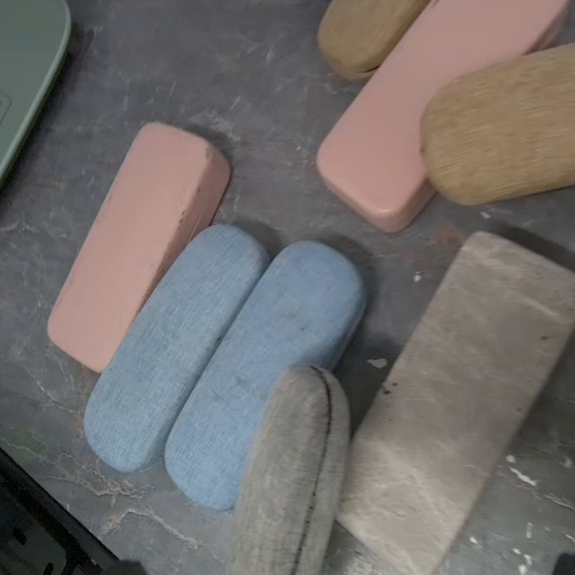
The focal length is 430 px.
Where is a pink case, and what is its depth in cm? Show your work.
Position in the image: (163, 199)
Endpoints: (79, 361), (195, 135)
Size in the image = √((195 - 79)² + (361 - 135)²) = 254 px
Physical size ≈ 16.1 cm
Distance from the camera = focal length × physical size / size in the image = 430 × 16.1 / 254 = 27.3 cm
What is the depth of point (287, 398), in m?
0.201
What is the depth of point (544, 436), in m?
0.228
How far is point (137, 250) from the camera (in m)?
0.288
